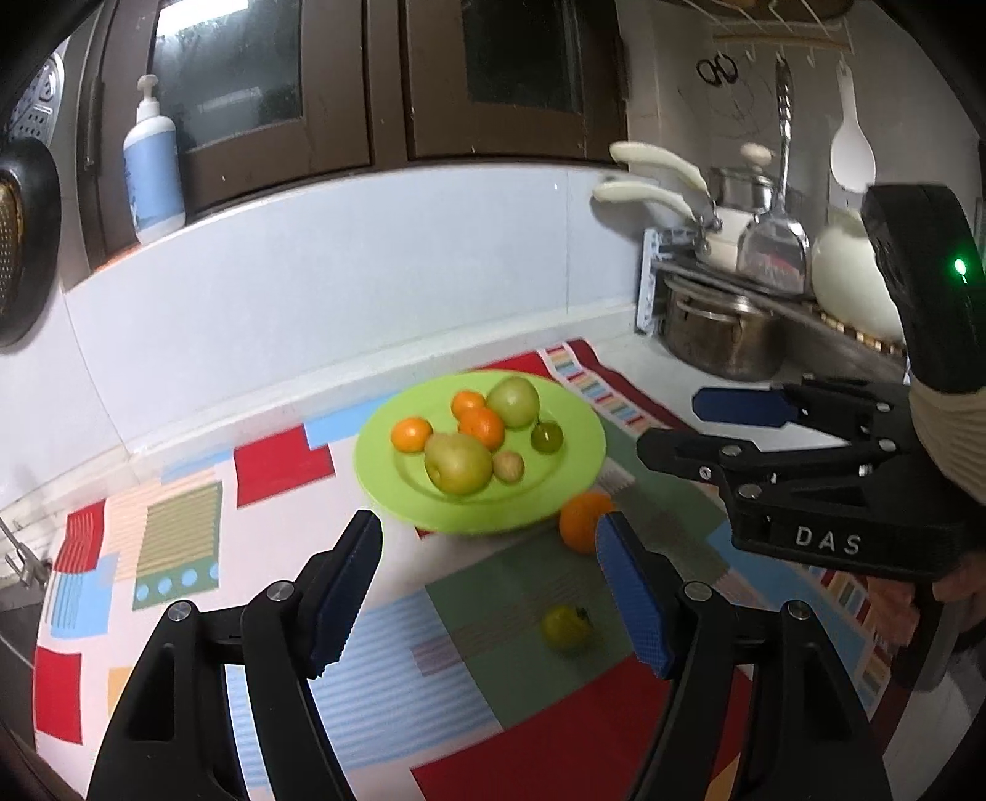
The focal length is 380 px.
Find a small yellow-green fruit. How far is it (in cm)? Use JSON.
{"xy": [566, 627], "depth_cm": 18.0}
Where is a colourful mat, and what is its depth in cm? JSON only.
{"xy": [185, 543], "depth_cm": 24.9}
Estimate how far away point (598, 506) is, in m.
0.234
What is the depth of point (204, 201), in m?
0.270
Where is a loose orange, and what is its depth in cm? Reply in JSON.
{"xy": [582, 521], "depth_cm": 23.0}
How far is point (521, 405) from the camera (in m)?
0.338
